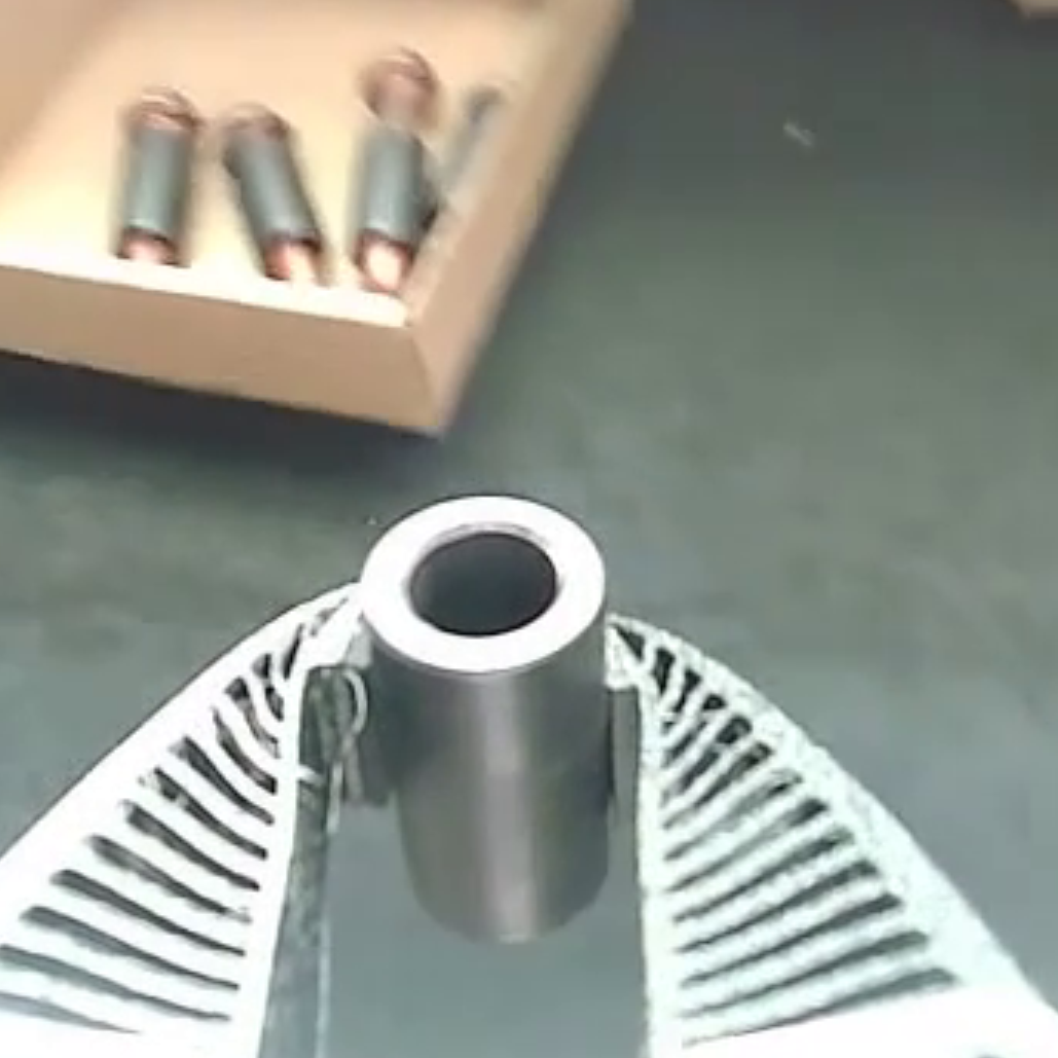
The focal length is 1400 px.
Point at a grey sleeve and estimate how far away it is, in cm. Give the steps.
Location: (485, 797)
Opposite edges: (365, 720), (612, 720)
Size in pixels = 612 − 365 = 247 px
Real size ≈ 2.1 cm
Depth = focal length × real size / size in pixels = 1400 × 2.1 / 247 = 11.9 cm
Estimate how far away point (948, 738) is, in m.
0.27
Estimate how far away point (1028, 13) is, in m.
0.37
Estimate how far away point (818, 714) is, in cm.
27.1
